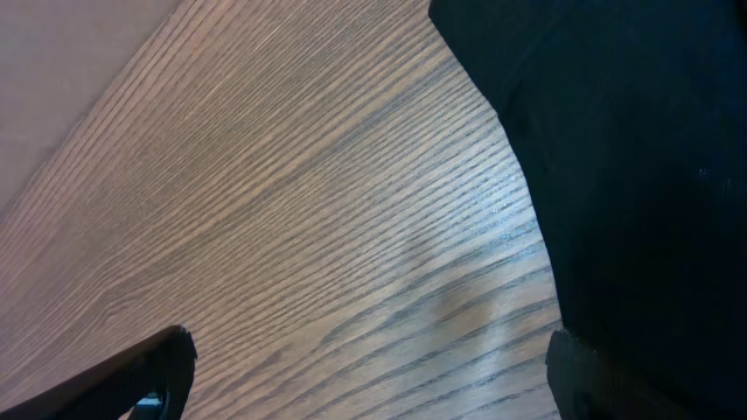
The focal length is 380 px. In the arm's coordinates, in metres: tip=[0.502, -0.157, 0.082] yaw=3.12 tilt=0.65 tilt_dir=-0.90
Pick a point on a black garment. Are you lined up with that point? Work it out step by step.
Black garment: at (611, 77)
Going straight down, the gripper lands at: (454, 293)
Offset right in the image ≈ 0.062 m
Offset up in the image ≈ 0.086 m
Image right, in the arm's axes = (cos(yaw), sin(yaw)) = (cos(3.12), sin(3.12)) = (-1.000, 0.022)
Image up, in the arm's axes = (-sin(yaw), cos(yaw)) = (-0.022, -1.000)
Move = offset right × image right + offset up × image up = 0.062 × (-1.000, 0.022) + 0.086 × (-0.022, -1.000) = (-0.064, -0.085) m
Target = tip + move = (0.502, -0.157) + (-0.064, -0.085) = (0.438, -0.242) m
Length of the move = √((-0.064)² + (-0.085)²) = 0.106 m
Lined up (within 0.02 m)? 0.106 ≥ 0.02, so no
